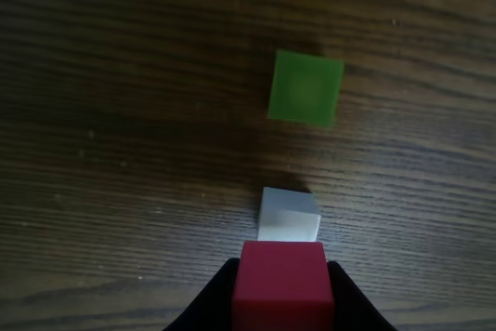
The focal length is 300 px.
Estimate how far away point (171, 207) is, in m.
0.155
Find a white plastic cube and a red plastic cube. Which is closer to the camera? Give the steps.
White plastic cube: pixel (289, 217), depth ≈ 13.1 cm
Red plastic cube: pixel (282, 275), depth ≈ 8.3 cm
Comparison: 8.3 < 13.1
Closer to the camera: red plastic cube
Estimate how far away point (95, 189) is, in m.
0.151
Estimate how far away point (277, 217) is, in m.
0.131
